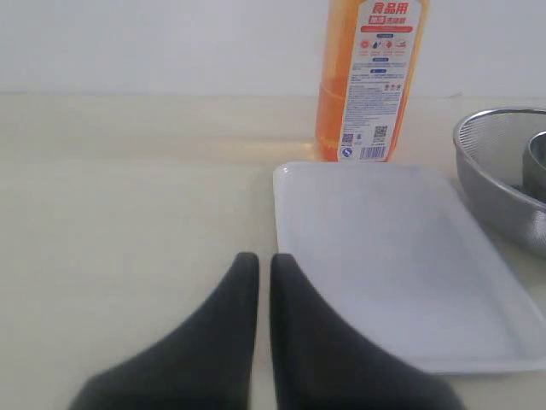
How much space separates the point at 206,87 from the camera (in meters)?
0.656

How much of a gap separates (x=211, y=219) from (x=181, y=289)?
0.289 ft

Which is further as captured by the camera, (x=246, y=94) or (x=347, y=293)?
(x=246, y=94)

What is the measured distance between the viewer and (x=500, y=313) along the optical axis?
1.048 ft

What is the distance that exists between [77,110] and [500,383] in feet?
1.912

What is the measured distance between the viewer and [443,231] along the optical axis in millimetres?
395

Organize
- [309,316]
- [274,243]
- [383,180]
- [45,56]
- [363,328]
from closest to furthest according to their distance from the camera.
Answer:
[309,316] < [363,328] < [274,243] < [383,180] < [45,56]

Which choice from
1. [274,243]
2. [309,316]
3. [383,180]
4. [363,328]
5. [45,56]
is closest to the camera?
[309,316]

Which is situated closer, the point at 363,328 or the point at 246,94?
the point at 363,328

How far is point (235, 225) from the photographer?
400 millimetres

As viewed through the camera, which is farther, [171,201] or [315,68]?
[315,68]

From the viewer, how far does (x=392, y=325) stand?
31.0 cm

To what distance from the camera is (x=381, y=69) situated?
0.424 metres

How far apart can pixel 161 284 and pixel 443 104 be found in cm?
51.7

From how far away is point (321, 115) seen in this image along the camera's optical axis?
478 millimetres

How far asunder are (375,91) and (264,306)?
37.5 cm

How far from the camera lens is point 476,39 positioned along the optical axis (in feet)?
2.043

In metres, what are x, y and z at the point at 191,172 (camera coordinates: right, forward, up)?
(-0.090, 0.473, 0.016)

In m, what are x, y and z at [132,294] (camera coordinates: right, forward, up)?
(-0.108, 0.329, -0.084)

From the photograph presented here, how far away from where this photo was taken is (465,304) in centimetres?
32.6

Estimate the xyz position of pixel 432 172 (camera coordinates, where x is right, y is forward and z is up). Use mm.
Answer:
(182, 476, 15)

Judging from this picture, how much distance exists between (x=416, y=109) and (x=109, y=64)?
0.464m

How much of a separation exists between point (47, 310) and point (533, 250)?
1.284ft
